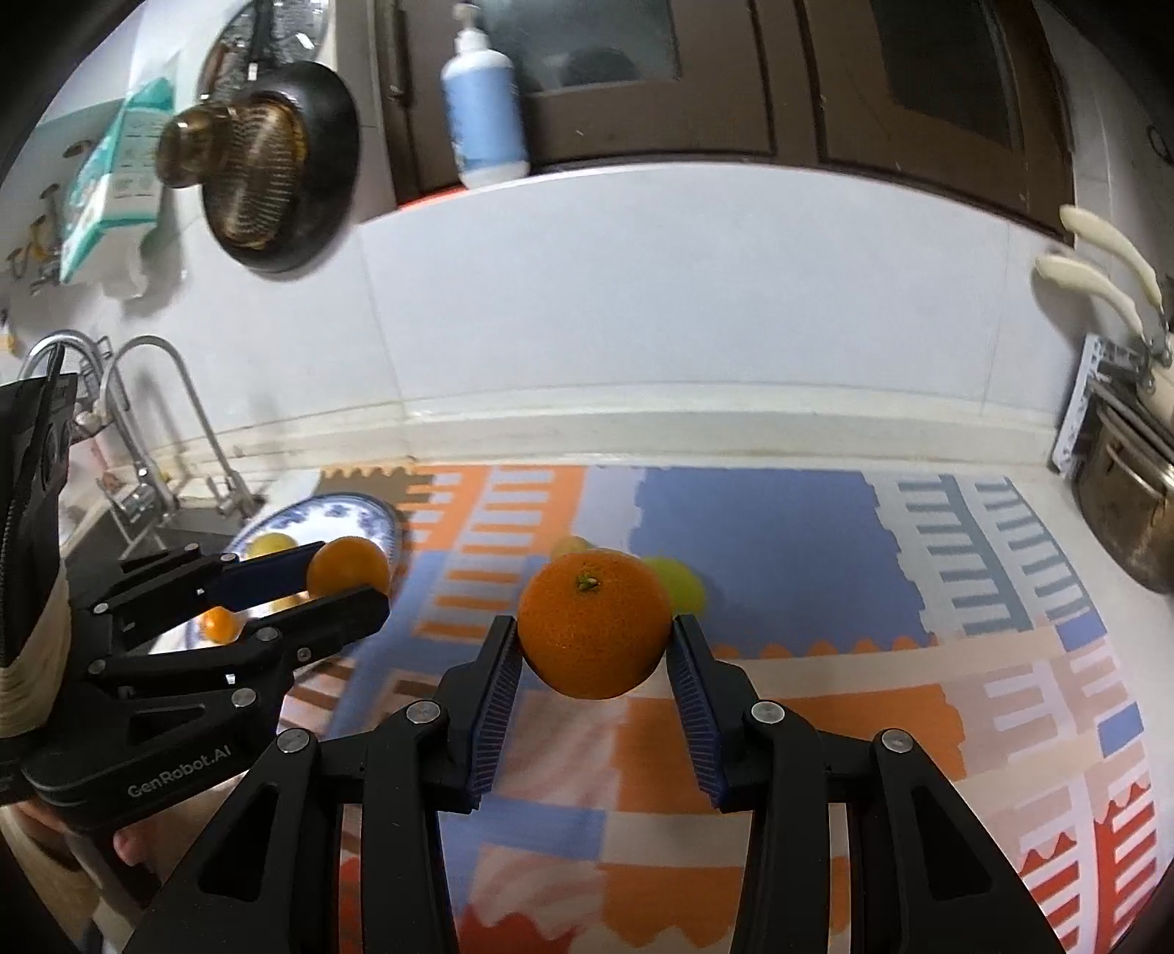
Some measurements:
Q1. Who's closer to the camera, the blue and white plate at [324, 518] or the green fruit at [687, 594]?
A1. green fruit

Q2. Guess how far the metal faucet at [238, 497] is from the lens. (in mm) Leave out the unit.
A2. 403

